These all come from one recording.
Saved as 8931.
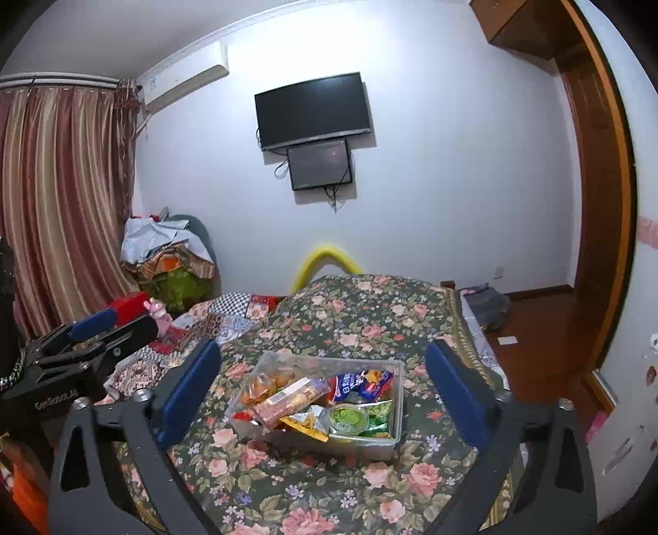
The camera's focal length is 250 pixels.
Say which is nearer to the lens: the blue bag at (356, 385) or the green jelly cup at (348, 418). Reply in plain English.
The green jelly cup is closer to the camera.
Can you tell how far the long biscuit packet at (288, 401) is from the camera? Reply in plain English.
I'd say 0.316 metres.
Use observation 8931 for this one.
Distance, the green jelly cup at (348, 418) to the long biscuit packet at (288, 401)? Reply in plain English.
approx 0.084 metres
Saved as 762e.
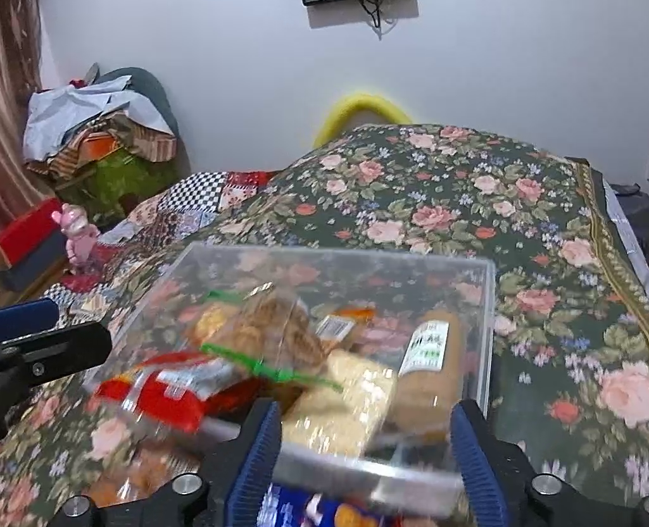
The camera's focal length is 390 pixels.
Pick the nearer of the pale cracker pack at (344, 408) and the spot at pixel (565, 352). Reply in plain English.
The closer one is the pale cracker pack at (344, 408).
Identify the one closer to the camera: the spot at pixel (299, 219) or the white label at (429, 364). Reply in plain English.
The white label at (429, 364) is closer.
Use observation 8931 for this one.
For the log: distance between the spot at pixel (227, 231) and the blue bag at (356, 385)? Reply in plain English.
Approximately 1.725 metres.
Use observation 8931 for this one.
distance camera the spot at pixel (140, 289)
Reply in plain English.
Close to 1.568 metres.
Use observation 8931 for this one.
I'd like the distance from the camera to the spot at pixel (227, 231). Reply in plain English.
Somewhere near 1.821 metres.
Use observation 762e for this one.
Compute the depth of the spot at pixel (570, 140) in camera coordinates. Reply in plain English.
Somewhere near 1.295 metres.
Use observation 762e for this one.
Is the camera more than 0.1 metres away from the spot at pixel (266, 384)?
Yes.
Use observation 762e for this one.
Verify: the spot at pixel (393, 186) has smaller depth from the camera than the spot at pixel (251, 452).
No.
